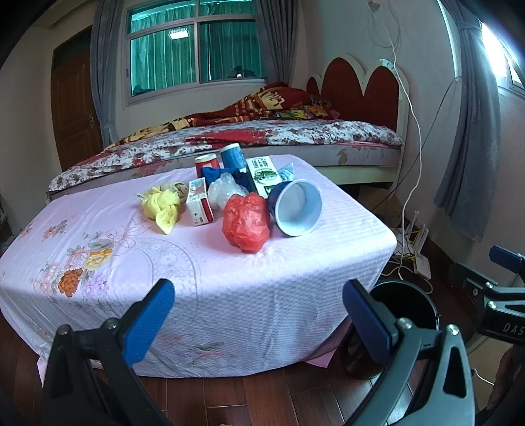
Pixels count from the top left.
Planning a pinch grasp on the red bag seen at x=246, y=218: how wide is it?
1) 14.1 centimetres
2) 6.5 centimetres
2
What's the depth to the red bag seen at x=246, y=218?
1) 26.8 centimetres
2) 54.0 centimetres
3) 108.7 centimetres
1
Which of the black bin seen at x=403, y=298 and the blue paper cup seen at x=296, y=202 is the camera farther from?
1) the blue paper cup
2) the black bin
2
